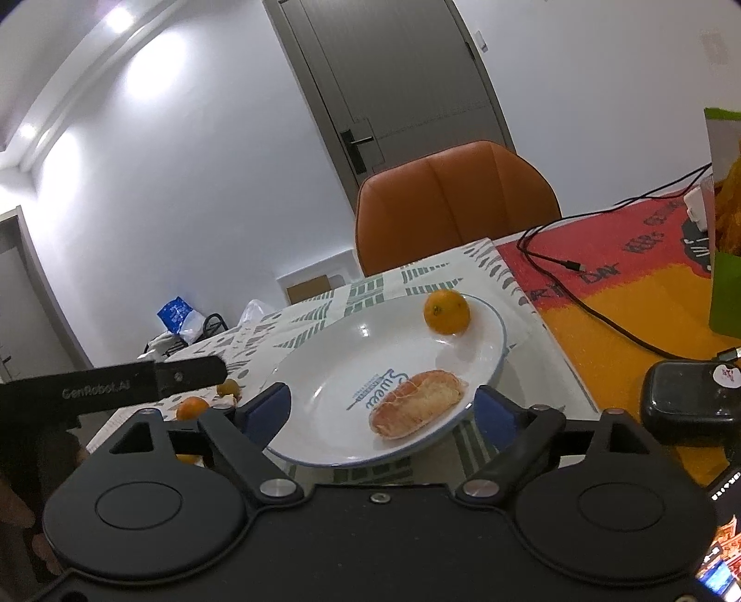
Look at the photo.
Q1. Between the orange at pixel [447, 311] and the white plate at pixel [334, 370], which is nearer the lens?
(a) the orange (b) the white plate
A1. (a)

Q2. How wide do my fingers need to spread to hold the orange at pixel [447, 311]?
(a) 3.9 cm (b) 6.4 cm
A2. (a)

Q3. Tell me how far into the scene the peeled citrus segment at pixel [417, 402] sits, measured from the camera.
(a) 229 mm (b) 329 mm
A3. (a)

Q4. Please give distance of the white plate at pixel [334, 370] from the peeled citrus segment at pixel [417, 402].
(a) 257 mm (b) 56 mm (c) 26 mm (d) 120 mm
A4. (d)

